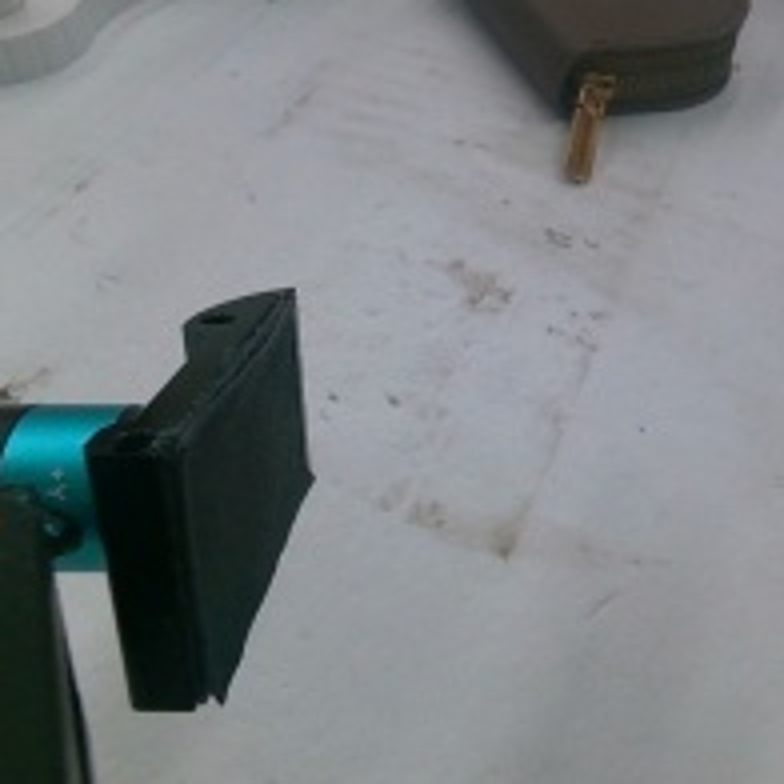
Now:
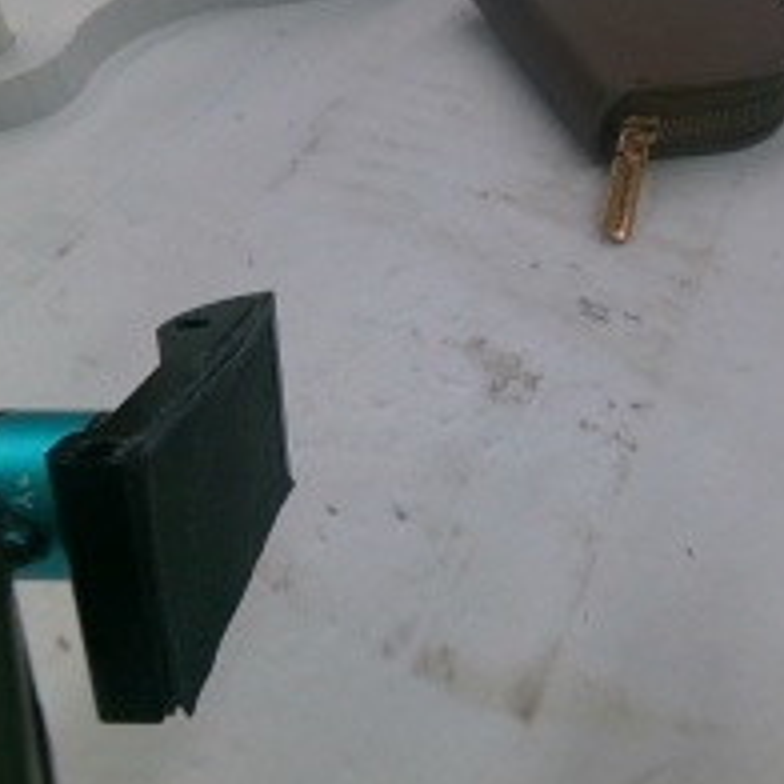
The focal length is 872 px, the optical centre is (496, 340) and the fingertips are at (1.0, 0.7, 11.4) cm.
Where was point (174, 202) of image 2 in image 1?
[179, 146]
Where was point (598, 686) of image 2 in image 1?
[564, 531]
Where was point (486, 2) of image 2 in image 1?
out of view
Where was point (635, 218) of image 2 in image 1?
[594, 163]
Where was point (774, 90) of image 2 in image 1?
[716, 54]
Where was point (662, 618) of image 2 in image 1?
[618, 480]
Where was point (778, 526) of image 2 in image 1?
[717, 410]
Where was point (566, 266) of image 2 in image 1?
[533, 202]
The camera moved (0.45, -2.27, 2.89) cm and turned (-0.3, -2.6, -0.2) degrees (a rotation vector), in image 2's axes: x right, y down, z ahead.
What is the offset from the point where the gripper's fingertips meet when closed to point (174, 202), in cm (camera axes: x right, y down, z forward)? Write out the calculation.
Same point in image 1: (179, 146)
Lens distortion: small
With the camera's turn undone = (179, 146) rotated by (0.3, 2.6, 0.2) degrees = (223, 143)
Shift in y = 143 - 202 = -59 px
Pixels from centre = 143 - 340 = -197 px
Depth = (focal length * move down - pixels from centre * move ahead) / shift = (872 * (-2.27) - (-197) * 2.89) / (-59) = (-1979.44 - (-569.33)) / (-59) = -1410.11 / (-59) = 23.9 cm
Right of the camera = (x - centre x) * depth / focal length = (174 - 496) * 23.9 / 872 = -8.8 cm
Down from the camera = (y - centre y) * depth / focal length = (202 - 340) * 23.9 / 872 = -3.8 cm
Offset = (right, down, depth) - fingertips = (-8.8, -3.8, 23.9) - (1.0, 0.7, 11.4) = (-9.8, -4.5, 12.5) cm
Would the fingertips close on that exact spot? no
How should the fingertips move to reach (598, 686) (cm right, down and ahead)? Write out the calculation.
Same point in image 1: (564, 531)
Lens distortion: small
With the camera's turn undone = (564, 531) rotated by (0.3, 2.6, 0.2) degrees = (603, 527)
Shift in y = 527 - 686 = -159 px
Pixels from centre = 527 - 340 = 187 px
Depth = (focal length * move down - pixels from centre * move ahead) / shift = (872 * (-2.27) - 187 * 2.89) / (-159) = (-1979.44 - 540.43) / (-159) = -2519.87 / (-159) = 15.8 cm
Right of the camera = (x - centre x) * depth / focal length = (598 - 496) * 15.8 / 872 = 1.8 cm
Down from the camera = (y - centre y) * depth / focal length = (686 - 340) * 15.8 / 872 = 6.3 cm
Offset = (right, down, depth) - fingertips = (1.8, 6.3, 15.8) - (1.0, 0.7, 11.4) = (0.8, 5.6, 4.4) cm
Would the fingertips close on that exact spot? no
